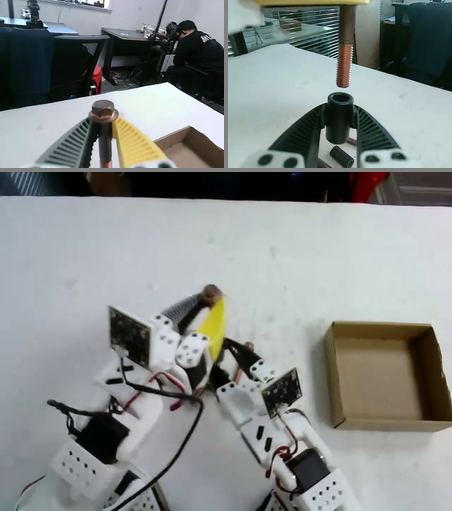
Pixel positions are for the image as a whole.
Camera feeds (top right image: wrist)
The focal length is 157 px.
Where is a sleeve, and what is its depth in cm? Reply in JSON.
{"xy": [339, 119], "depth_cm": 12.2}
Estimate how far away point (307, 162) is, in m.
0.076
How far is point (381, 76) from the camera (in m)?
0.536
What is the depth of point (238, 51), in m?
0.752
